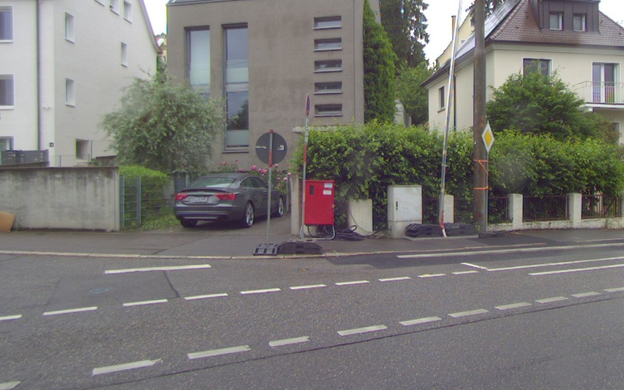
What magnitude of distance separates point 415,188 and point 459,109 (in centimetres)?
1711

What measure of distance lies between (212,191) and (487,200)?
7.32 metres

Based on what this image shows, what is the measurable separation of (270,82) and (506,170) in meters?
9.93

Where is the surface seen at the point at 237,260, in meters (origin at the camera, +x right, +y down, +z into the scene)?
(-1.24, 1.05, 8.29)

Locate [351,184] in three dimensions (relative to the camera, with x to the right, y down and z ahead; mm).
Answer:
(952, -244, 11359)

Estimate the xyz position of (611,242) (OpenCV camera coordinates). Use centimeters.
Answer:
(708, 109, 1062)

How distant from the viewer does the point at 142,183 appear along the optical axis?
1346 cm

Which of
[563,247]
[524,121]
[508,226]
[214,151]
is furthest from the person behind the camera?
[214,151]

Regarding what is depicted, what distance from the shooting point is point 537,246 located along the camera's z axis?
392 inches

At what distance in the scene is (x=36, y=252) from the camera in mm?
8720

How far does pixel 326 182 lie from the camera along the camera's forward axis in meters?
10.7

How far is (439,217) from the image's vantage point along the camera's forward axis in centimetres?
1195

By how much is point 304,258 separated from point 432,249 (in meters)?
2.52

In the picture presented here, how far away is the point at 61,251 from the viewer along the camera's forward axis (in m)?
8.90

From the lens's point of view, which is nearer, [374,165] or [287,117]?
[374,165]

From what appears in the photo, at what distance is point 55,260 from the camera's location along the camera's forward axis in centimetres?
814

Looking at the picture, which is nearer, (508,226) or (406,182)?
(406,182)

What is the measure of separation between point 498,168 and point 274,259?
7.56 meters

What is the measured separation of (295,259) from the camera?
8469mm

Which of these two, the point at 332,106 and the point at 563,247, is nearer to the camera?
the point at 563,247

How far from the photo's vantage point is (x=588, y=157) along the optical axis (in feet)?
45.8

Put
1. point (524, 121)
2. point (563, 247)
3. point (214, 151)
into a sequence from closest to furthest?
point (563, 247) → point (524, 121) → point (214, 151)

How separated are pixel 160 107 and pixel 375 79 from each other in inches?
382
